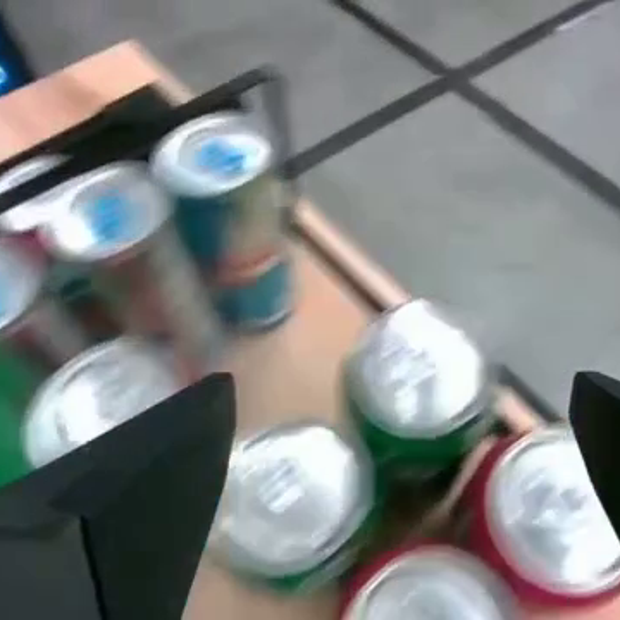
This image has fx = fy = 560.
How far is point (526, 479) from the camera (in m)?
0.200
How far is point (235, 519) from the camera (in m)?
0.193
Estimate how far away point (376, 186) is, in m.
1.572
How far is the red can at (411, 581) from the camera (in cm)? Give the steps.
True size ≈ 4.9 cm
Edge pixels: (352, 581), (500, 581)
Size in pixels = 500 − 352 = 148 px
Depth = focal length × true size / size in pixels = 560 × 4.9 / 148 = 18.5 cm
